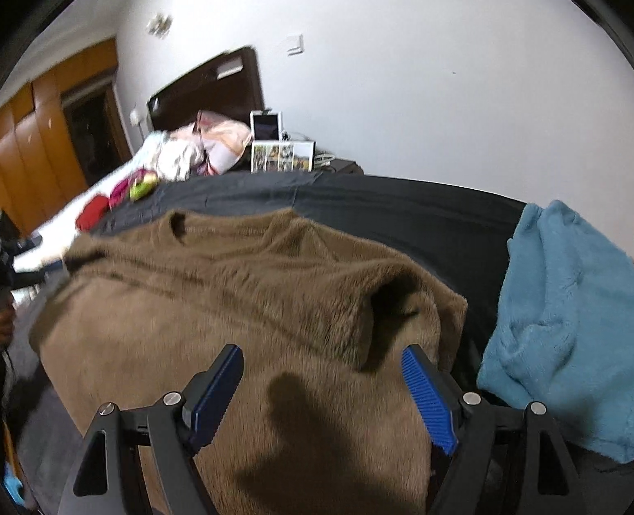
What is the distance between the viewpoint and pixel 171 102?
58.64 inches

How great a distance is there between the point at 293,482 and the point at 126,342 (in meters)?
0.169

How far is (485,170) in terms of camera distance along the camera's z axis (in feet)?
2.230

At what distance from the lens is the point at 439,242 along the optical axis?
0.876 ft

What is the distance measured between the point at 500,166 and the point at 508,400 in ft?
2.638

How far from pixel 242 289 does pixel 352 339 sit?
0.094m

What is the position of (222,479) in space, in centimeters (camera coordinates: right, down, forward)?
(-5.0, 11.1, 8.4)

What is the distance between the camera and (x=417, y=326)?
0.148 m

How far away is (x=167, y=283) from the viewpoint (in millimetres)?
212

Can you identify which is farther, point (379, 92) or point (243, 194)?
point (379, 92)

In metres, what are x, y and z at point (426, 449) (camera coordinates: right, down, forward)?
(0.057, 0.097, 0.093)

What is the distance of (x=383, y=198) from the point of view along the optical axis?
35.0 cm

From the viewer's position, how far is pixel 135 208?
0.486 m

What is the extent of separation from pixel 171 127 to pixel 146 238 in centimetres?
199.4

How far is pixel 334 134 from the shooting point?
0.986 m

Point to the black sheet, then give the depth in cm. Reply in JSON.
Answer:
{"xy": [400, 205], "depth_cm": 33.2}

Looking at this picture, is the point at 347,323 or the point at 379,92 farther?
the point at 379,92

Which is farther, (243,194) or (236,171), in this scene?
(236,171)
